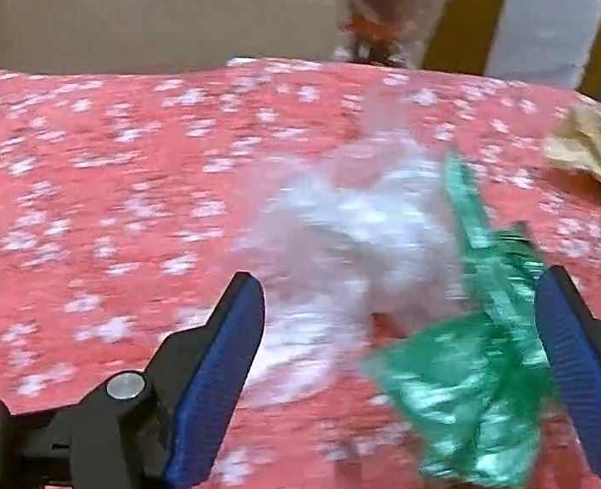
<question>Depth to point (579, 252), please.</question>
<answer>The depth is 9.1 inches.</answer>
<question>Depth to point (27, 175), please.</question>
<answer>The depth is 9.6 inches.</answer>
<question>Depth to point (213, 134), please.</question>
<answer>The depth is 10.6 inches.</answer>
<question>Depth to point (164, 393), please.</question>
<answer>The depth is 3.3 inches.</answer>
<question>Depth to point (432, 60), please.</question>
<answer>The depth is 33.0 inches.</answer>
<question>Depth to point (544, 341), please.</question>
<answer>The depth is 4.2 inches.</answer>
